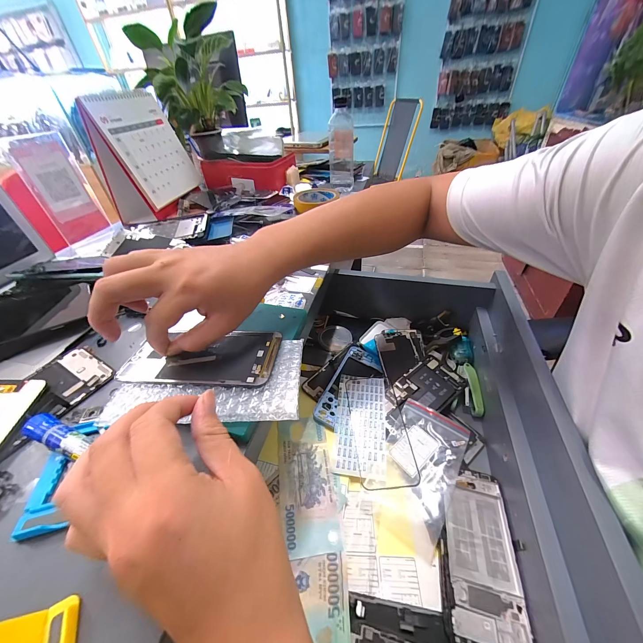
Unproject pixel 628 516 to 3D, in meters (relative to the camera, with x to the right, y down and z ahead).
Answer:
(0.232, 0.147, 0.205)

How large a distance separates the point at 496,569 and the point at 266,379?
296 millimetres

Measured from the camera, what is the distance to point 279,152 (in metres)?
0.705

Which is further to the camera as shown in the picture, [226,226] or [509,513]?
[226,226]

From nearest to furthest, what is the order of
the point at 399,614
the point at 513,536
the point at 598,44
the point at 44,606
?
1. the point at 44,606
2. the point at 399,614
3. the point at 513,536
4. the point at 598,44

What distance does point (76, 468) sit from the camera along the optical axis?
15.2 centimetres

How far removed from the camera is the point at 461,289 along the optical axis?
0.476 meters

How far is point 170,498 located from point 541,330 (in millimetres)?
576

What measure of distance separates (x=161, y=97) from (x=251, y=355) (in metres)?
0.769

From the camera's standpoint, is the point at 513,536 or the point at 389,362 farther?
the point at 389,362

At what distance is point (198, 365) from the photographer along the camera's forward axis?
26.6 centimetres

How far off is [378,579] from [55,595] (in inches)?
10.28

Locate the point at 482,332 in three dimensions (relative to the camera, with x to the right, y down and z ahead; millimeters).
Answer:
(270, 19, 454)

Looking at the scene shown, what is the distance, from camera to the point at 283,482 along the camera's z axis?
327 mm

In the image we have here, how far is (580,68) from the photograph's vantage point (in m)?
1.105

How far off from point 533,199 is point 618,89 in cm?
127.7

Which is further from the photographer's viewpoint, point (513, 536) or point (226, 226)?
point (226, 226)

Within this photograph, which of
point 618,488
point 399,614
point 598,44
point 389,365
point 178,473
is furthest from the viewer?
point 598,44

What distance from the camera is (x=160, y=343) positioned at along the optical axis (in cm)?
25.6

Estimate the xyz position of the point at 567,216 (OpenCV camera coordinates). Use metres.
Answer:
(0.222, -0.095, 0.245)

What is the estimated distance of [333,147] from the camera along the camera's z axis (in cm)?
66.4

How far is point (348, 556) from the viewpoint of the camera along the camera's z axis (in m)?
0.286

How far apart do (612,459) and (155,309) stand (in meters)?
0.398
